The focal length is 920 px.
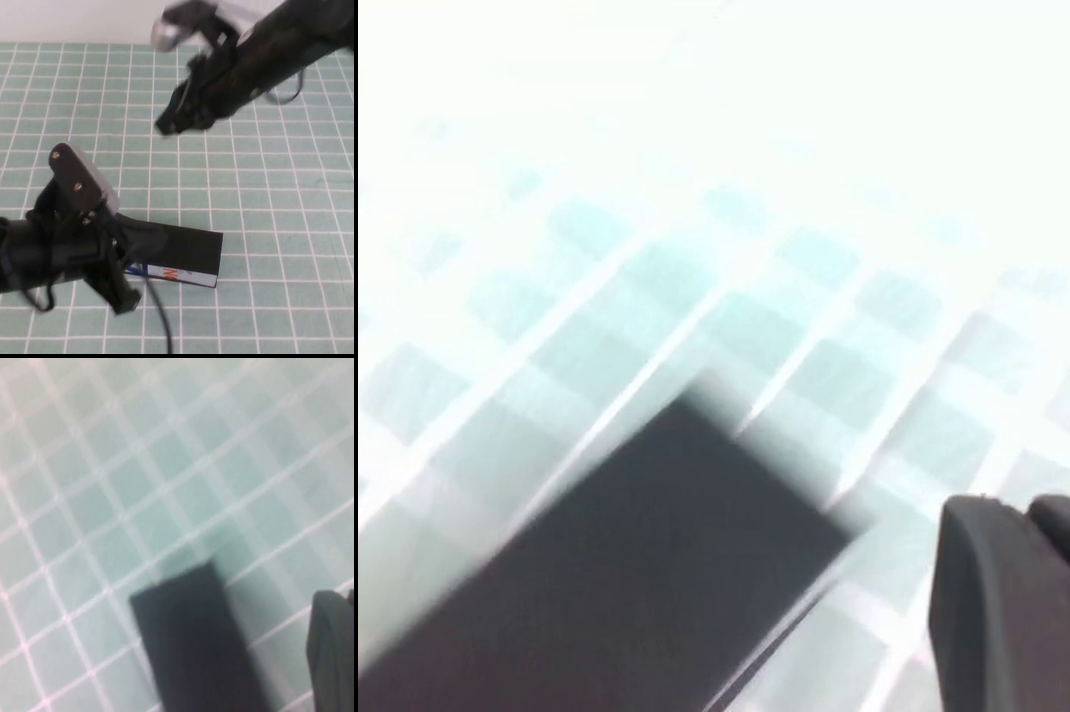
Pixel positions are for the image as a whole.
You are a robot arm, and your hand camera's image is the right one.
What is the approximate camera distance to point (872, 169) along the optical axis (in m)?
0.414

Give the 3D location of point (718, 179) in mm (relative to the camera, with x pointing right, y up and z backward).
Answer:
(2, 75, -395)

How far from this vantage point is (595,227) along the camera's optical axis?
36.7 centimetres

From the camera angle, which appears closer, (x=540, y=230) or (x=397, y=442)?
(x=397, y=442)

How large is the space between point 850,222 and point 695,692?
22.2cm

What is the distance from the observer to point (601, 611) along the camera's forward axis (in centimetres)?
23.7

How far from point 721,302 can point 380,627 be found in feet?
0.552

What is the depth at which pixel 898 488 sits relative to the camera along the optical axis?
31.5cm

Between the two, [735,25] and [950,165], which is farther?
[735,25]

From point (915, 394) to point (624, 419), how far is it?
10.7cm

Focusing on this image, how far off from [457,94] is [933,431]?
246 millimetres

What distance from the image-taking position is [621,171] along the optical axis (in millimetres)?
389

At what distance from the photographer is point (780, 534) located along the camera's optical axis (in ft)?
0.847

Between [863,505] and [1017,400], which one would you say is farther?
[1017,400]

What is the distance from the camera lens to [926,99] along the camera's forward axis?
0.451 m

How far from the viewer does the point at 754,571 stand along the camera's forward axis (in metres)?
0.251

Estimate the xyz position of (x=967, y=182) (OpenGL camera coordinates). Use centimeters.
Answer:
(11.1, 7.7, -41.8)
